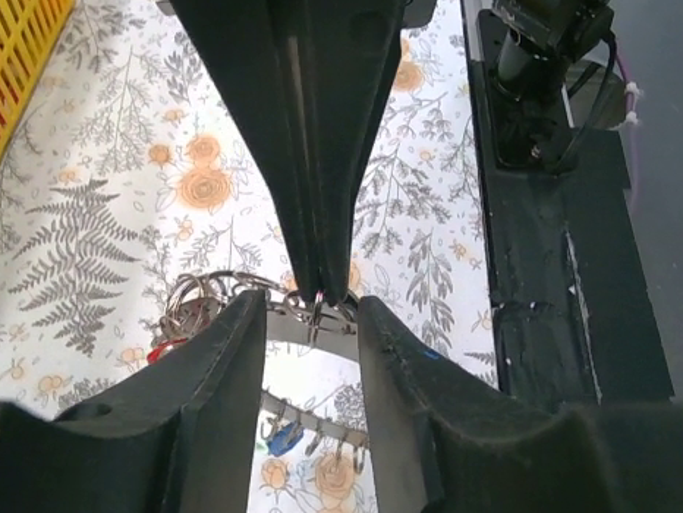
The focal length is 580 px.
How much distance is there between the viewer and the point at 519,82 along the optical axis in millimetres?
516

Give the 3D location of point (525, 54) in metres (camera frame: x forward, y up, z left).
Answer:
(0.491, 0.172, -0.157)

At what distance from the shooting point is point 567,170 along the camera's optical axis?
0.507 m

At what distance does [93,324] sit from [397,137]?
30.1 cm

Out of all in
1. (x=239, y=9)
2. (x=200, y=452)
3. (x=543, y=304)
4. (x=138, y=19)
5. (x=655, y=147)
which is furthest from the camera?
(x=138, y=19)

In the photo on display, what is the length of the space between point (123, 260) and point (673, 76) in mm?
545

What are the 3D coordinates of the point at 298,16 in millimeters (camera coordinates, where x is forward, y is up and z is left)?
(105, 45, 8)

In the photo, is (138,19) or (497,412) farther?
(138,19)

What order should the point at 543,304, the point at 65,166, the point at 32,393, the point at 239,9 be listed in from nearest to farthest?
the point at 239,9, the point at 32,393, the point at 543,304, the point at 65,166

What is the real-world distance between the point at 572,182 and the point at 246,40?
454 mm

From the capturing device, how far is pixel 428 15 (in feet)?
0.539

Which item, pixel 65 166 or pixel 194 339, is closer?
pixel 194 339

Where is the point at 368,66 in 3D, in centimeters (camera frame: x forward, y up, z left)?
(11.3, 3.8, -0.5)

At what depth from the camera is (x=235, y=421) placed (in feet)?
0.310

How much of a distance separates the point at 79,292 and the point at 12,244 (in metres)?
0.076

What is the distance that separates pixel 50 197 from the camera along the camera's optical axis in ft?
1.558

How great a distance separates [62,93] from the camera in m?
0.527

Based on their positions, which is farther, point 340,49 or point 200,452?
point 340,49

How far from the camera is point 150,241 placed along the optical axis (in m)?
0.460

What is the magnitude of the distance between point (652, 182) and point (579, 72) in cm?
12.7

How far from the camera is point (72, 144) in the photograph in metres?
0.500

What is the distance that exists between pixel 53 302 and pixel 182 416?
0.414 m

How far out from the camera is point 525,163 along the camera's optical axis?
1.661 feet
